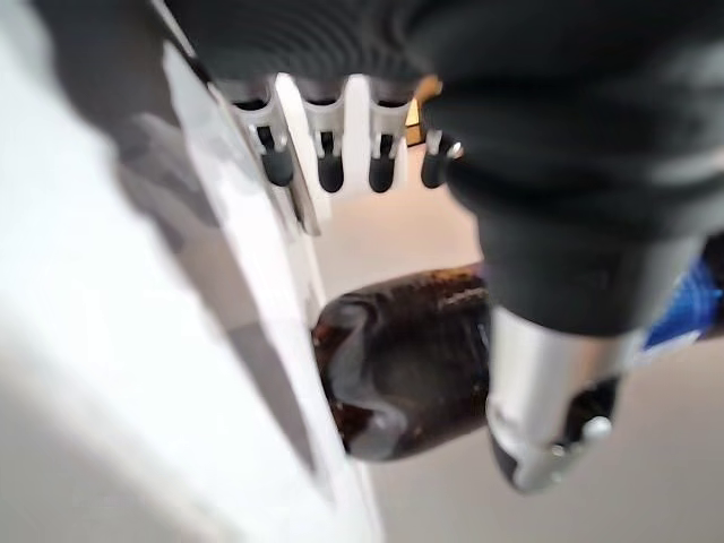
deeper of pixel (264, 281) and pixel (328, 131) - Pixel (328, 131)
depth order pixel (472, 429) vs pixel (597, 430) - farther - Pixel (472, 429)
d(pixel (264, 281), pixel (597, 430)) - 11cm
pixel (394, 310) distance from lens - 16cm
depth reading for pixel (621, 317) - 6cm
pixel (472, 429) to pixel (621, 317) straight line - 11cm
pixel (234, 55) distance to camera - 7cm
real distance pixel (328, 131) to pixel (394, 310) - 8cm
